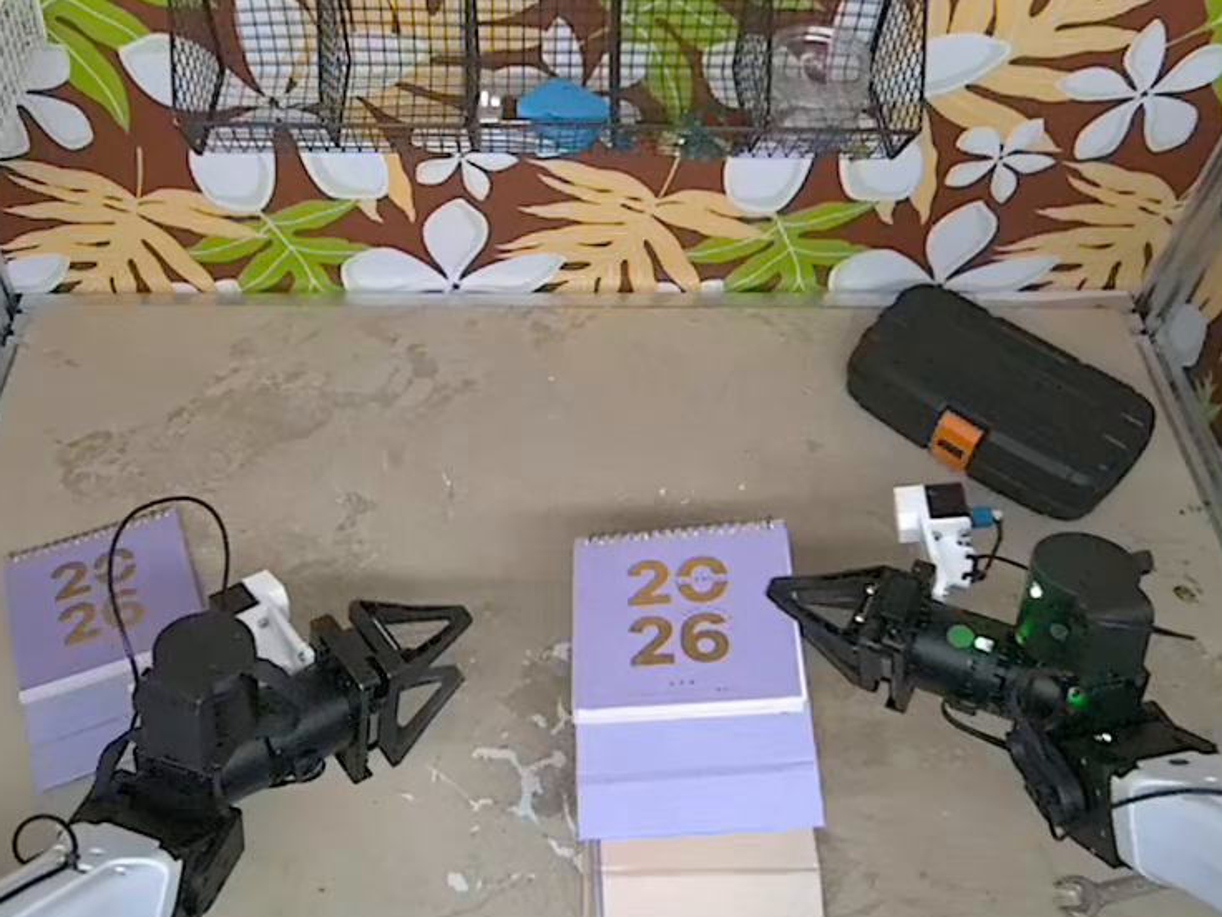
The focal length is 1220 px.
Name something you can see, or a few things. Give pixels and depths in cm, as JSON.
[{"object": "blue object in basket", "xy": [568, 118], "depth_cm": 95.6}, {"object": "black wire basket back", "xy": [337, 19], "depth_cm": 98.8}, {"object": "black tool case orange latch", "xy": [1041, 426], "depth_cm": 106.1}]
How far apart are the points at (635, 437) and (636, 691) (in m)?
0.359
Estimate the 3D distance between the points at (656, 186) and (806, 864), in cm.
62.7
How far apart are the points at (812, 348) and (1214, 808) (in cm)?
66.2
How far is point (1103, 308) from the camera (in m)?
1.259
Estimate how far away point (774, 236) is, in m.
1.216
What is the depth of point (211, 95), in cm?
100.2
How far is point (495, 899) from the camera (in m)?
0.865
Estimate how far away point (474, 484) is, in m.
1.098
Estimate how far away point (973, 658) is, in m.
0.737
